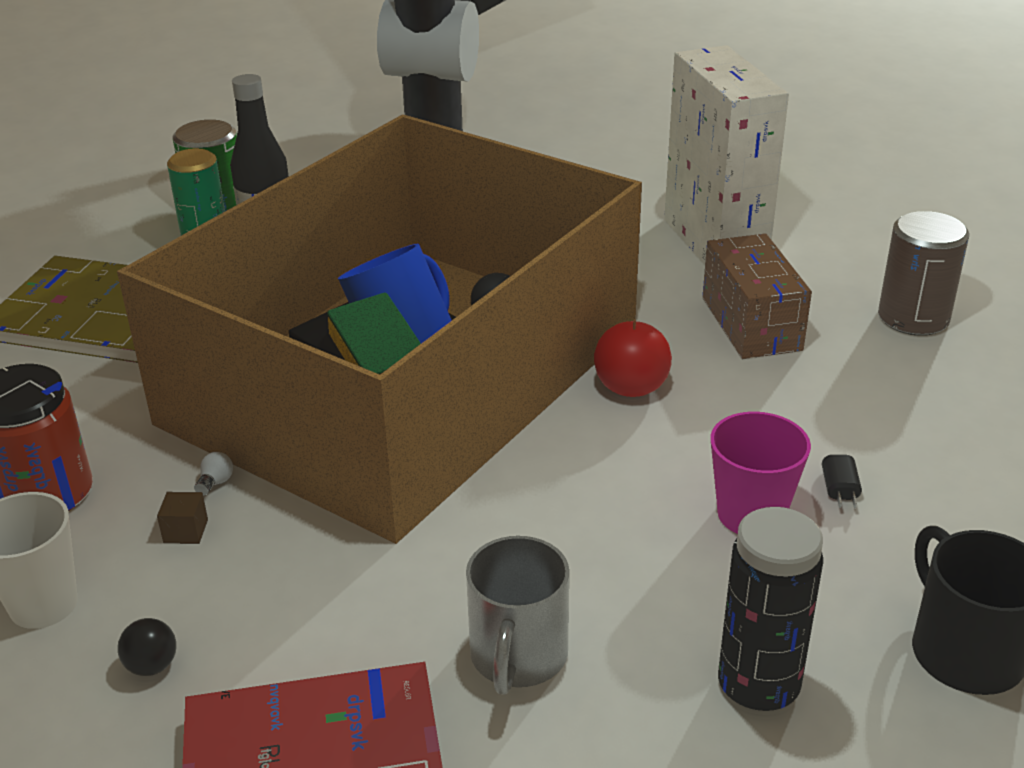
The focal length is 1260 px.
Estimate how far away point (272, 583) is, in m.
1.030
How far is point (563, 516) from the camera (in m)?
1.091
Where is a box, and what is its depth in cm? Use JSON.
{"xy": [756, 296], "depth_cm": 124.1}
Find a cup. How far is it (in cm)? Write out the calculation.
Position in the image: (756, 451)
Edge pixels: (714, 475), (804, 466)
Span in the image = sqrt((804 - 714)^2 + (475 - 466)^2) = 90 px
Real span: about 7.2 cm
Distance = focal length * real span / span in the image = 1260 * 7.2 / 90 = 100.8 cm
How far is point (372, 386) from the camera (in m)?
0.976
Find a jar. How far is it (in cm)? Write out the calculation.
Position in the image: (770, 607)
Edge pixels: (726, 603), (813, 614)
Span in the image = sqrt((813 - 726)^2 + (614 - 603)^2) = 88 px
Real span: about 5.9 cm
Distance = focal length * real span / span in the image = 1260 * 5.9 / 88 = 84.5 cm
